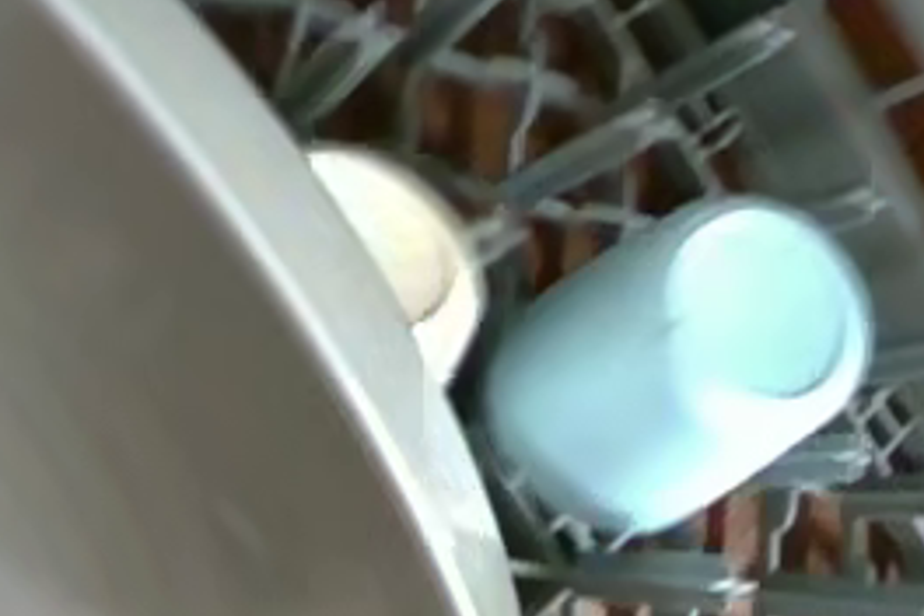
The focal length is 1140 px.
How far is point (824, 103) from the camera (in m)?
0.374
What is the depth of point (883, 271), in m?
0.394
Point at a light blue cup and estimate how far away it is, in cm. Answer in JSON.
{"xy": [687, 355], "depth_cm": 24.5}
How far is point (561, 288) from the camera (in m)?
0.300
